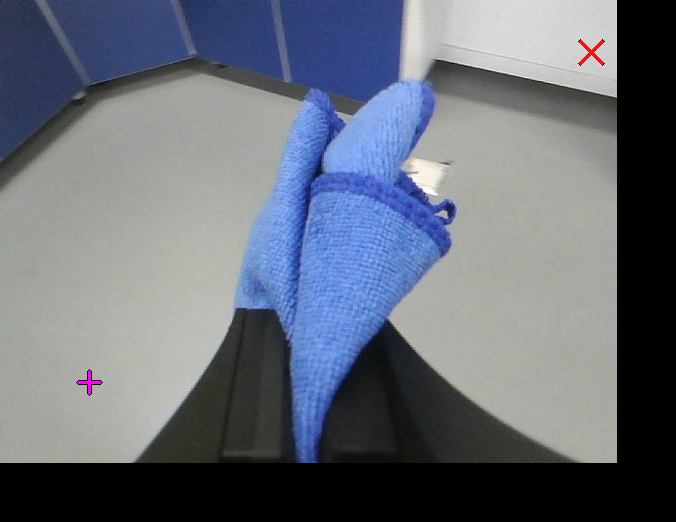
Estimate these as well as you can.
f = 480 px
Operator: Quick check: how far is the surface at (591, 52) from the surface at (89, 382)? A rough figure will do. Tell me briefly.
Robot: Somewhere around 5 feet.
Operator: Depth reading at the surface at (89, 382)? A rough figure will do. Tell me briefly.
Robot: I'd say 4 feet.
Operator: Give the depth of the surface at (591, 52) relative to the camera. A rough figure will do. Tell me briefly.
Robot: The camera is 5 feet from the surface at (591, 52).
